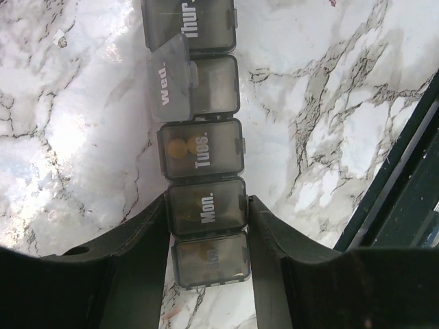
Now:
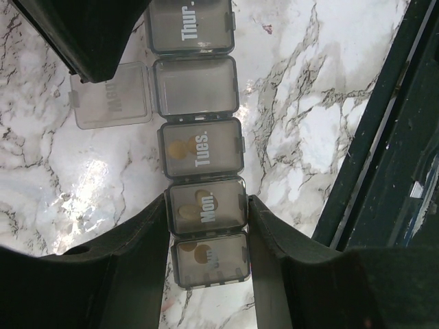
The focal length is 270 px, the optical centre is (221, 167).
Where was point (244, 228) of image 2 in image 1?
moved
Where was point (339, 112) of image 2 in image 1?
[387, 112]
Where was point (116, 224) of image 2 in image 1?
[124, 219]
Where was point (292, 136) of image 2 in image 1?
[335, 133]
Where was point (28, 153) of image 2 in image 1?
[18, 118]
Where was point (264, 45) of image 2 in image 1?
[324, 19]
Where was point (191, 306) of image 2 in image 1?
[199, 313]
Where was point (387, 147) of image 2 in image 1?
[424, 156]
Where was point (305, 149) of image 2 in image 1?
[346, 149]
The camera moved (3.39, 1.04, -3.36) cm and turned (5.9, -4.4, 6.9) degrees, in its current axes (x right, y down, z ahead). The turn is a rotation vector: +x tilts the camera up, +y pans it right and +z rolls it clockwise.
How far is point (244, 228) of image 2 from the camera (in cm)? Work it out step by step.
Same point in image 1: it moved, so can't triangulate
Depth: about 13.9 cm
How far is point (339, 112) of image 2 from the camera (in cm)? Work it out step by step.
Same point in image 1: (387, 112)
Lens distortion: small
Corrected for the turn = (387, 112) rotated by (-5.9, 4.4, -6.9) degrees = (407, 117)
Disparity in x = 407 - 339 = 68 px
Pixels from centre = 407 - 221 = 186 px
Depth = (focal length * move right - pixels from centre * move ahead) / disparity = (270 * 3.39 - 186 * (-3.36)) / 68 = (915.3 - (-624.96)) / 68 = 1540.26 / 68 = 22.7 cm
